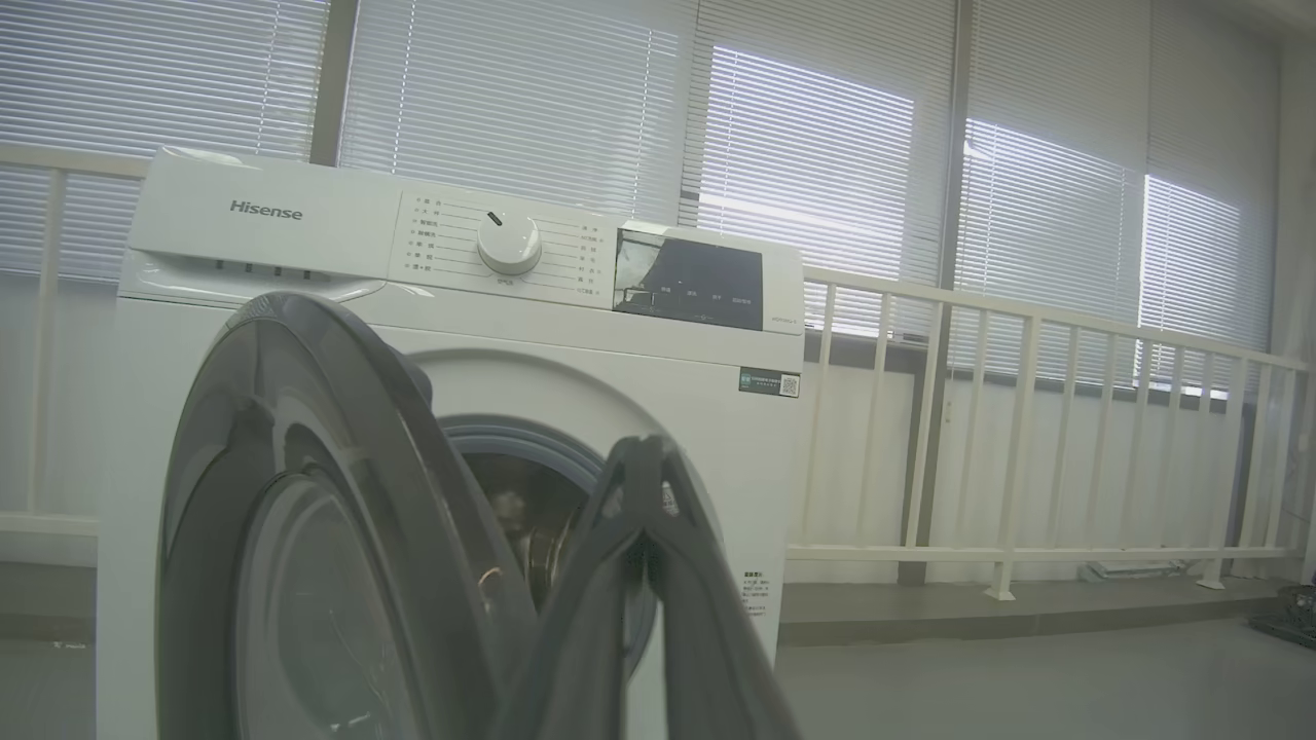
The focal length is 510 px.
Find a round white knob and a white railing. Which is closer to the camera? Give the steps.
Round white knob: pixel (509, 232), depth ≈ 43.9 cm
White railing: pixel (1107, 538), depth ≈ 167.2 cm
Comparison: 43.9 < 167.2
Closer to the camera: round white knob
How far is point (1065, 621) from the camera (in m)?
1.474
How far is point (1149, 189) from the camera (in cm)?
180.1
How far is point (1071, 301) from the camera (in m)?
1.739
